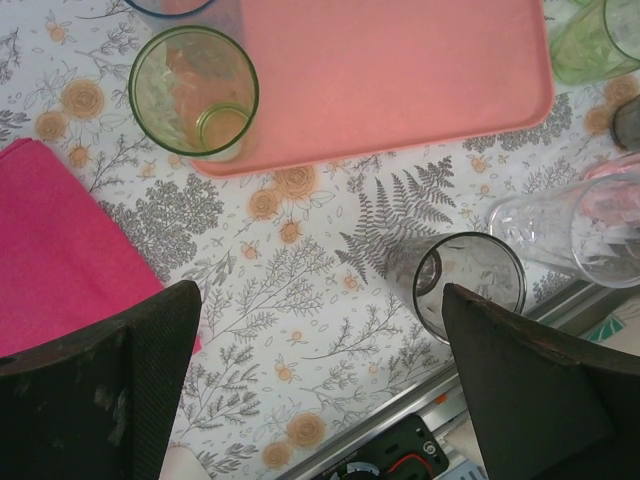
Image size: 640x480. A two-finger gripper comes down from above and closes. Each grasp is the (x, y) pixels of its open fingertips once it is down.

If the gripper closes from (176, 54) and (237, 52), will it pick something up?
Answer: No

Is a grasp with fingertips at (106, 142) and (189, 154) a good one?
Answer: No

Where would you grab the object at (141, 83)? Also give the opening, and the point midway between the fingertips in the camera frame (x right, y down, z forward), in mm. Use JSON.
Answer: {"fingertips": [[138, 131], [265, 140]], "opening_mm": 90, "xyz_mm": [-82, -75, 280]}

